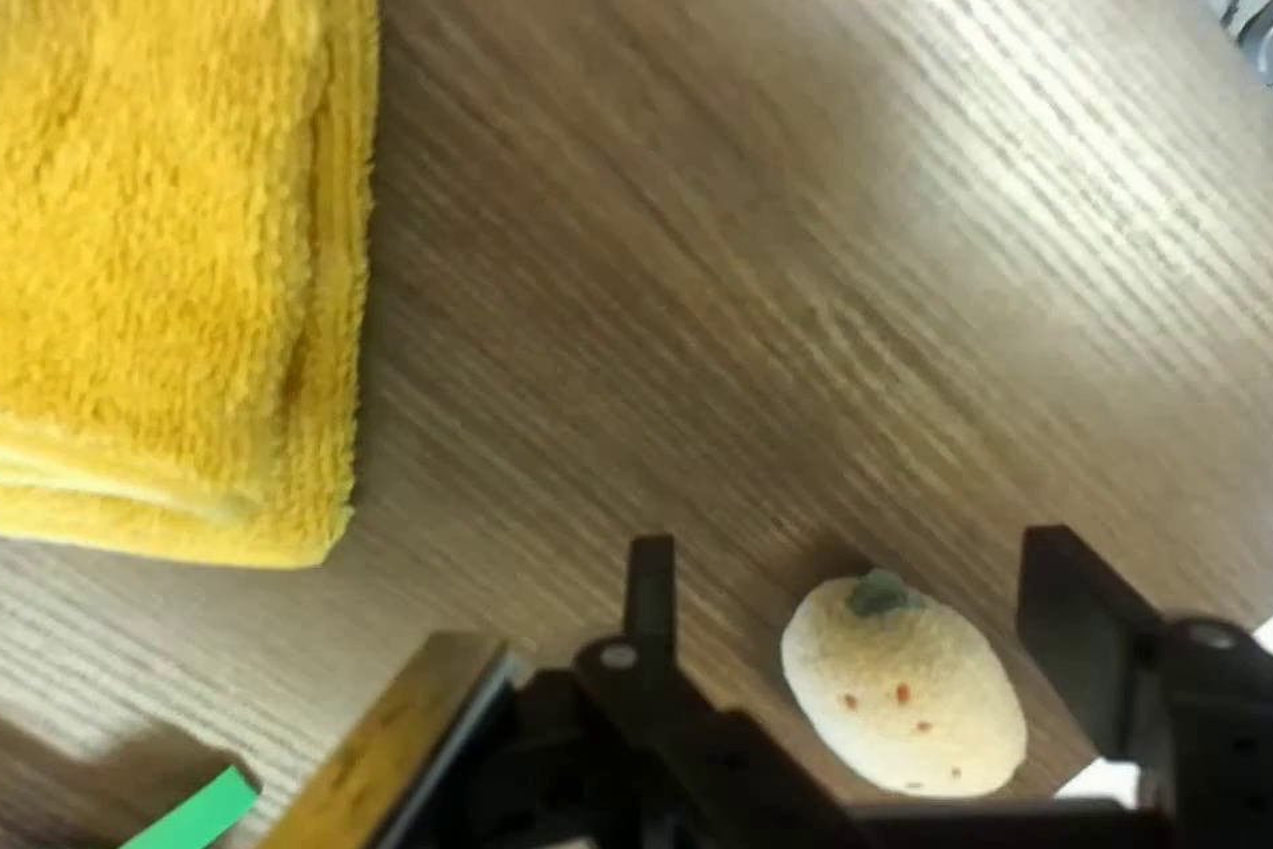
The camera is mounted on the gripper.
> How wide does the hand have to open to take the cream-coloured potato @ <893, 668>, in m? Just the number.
0.039
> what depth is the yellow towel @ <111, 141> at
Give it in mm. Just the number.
165
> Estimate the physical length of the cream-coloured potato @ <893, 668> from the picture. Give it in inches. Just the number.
2.3
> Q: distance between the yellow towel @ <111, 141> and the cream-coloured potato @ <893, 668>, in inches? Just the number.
6.7
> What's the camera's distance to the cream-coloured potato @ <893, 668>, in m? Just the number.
0.198
